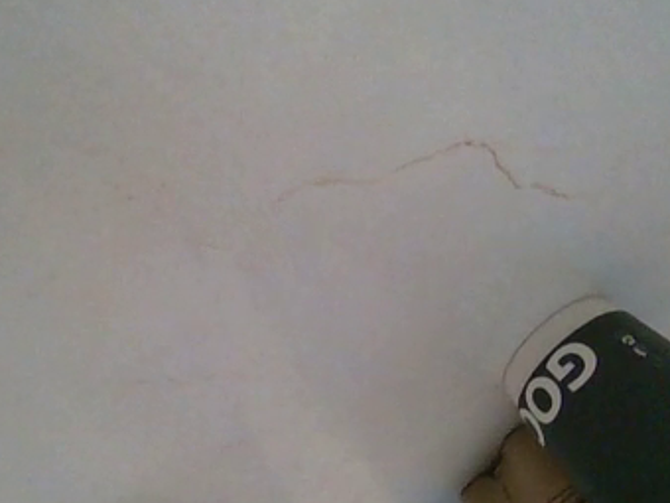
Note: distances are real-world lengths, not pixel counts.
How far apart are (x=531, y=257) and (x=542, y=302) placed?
3.7cm

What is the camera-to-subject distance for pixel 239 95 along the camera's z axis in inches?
6.91

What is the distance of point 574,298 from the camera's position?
34.1 cm

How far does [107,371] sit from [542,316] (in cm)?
19.6

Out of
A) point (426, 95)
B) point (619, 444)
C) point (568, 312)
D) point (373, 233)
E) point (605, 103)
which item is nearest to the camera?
point (426, 95)

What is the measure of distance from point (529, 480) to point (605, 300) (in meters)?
0.097

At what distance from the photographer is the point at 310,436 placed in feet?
0.950

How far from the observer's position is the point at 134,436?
0.230m

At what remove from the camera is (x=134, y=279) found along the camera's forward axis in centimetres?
19.1

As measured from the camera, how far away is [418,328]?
0.283m

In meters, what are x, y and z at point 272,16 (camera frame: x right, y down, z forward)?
(-0.013, -0.049, 0.168)

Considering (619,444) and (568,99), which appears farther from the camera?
(619,444)

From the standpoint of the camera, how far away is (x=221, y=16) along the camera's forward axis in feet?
0.527

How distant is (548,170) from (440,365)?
0.296 ft

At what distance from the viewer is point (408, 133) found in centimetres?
21.5

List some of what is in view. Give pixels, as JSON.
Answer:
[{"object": "dark band", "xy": [645, 434]}]

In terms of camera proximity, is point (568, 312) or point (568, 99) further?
point (568, 312)

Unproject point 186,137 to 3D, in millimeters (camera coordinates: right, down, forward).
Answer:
(-33, -25, 174)
